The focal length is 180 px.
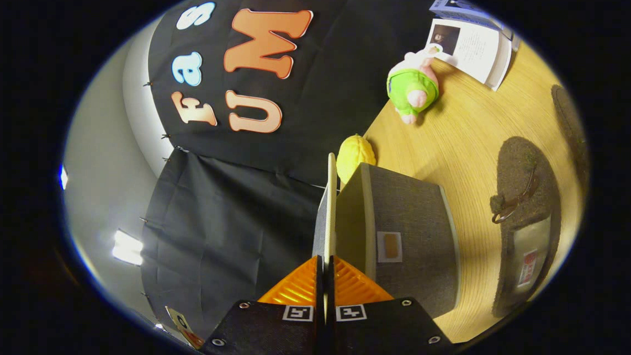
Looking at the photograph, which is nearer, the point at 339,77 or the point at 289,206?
the point at 339,77

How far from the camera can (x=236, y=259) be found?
85.8cm

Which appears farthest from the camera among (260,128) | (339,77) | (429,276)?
(260,128)

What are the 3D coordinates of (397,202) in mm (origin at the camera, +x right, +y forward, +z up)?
(105, 215, -37)

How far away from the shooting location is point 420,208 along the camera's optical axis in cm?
21.8

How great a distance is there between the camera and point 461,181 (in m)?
0.225

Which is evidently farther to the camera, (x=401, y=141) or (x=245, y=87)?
(x=245, y=87)

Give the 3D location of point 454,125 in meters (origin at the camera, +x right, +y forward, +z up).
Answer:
(0.270, 0.264, 0.121)

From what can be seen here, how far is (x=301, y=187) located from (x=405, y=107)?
2.977 feet

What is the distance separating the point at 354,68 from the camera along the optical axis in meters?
0.537

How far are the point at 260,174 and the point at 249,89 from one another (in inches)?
24.63

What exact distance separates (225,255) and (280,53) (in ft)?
3.814

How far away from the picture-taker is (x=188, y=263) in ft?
2.508

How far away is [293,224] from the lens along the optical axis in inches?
40.48

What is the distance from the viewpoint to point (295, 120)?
0.825 m

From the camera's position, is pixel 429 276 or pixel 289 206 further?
pixel 289 206

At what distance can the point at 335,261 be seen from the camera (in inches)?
4.98

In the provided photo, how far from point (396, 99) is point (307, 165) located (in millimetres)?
841

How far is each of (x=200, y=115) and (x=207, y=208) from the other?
2.142 feet

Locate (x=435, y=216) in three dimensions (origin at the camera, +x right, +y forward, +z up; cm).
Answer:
(17.5, 21.7, -6.5)

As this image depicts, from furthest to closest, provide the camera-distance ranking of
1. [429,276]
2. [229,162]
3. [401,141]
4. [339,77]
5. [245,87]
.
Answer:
[229,162] > [245,87] > [339,77] > [401,141] > [429,276]

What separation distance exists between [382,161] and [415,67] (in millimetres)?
360

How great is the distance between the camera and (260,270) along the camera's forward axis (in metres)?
0.857
